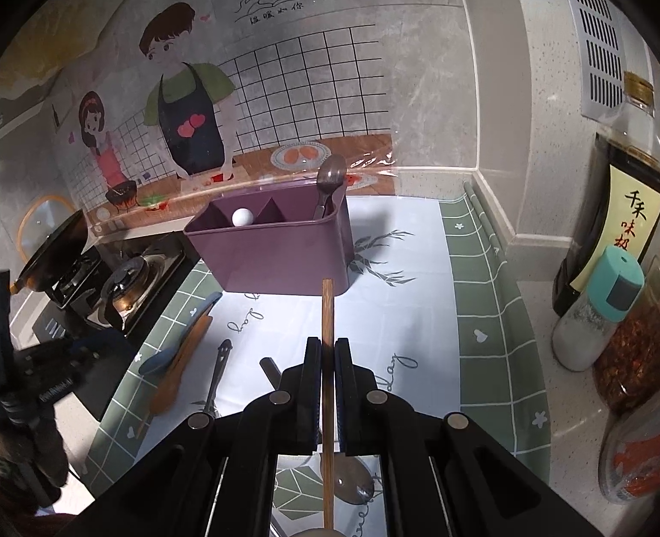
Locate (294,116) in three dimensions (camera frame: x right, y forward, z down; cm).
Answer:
(-6.1, 39.9, -26.3)

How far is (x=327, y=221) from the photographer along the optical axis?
233 millimetres

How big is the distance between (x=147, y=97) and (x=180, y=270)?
0.421 metres

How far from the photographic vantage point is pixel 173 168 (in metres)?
0.520

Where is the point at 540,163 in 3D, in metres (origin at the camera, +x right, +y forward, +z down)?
(0.206, 0.181, -0.105)

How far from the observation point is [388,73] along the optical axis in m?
0.316

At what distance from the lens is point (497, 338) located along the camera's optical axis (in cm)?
21.4

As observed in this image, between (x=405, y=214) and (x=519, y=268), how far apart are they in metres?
0.203

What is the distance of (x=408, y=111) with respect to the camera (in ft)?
1.153

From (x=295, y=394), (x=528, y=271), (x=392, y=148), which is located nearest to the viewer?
(x=295, y=394)

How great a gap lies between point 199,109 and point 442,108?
447 millimetres

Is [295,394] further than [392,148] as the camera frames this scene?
No

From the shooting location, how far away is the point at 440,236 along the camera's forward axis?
1.140ft

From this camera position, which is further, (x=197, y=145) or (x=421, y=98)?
(x=197, y=145)

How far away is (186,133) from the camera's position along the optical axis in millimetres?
452

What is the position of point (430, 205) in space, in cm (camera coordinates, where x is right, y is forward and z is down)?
(17.0, 41.4, -10.8)

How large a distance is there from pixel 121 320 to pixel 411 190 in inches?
20.74

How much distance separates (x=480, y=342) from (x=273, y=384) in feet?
0.661

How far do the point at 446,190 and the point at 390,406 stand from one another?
0.423 m

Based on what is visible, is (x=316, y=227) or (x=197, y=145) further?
(x=197, y=145)

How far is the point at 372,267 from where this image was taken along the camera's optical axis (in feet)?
1.067

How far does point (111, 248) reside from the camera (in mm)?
608

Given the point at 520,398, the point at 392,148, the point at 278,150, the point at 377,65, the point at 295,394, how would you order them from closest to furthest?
the point at 295,394
the point at 520,398
the point at 377,65
the point at 392,148
the point at 278,150
